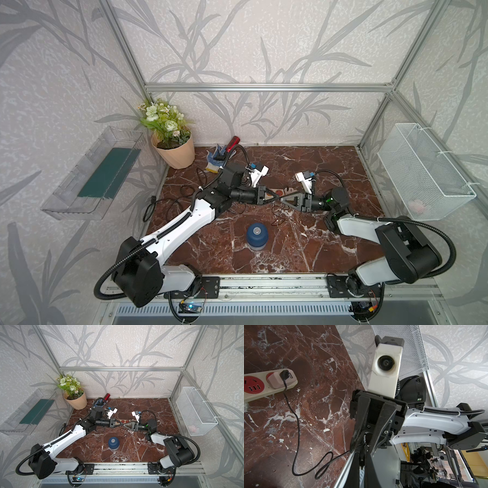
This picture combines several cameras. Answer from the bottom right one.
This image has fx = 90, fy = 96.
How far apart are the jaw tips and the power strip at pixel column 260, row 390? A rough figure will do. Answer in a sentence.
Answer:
From the end effector fingertips to the power strip at pixel column 260, row 390 it is 26 cm.
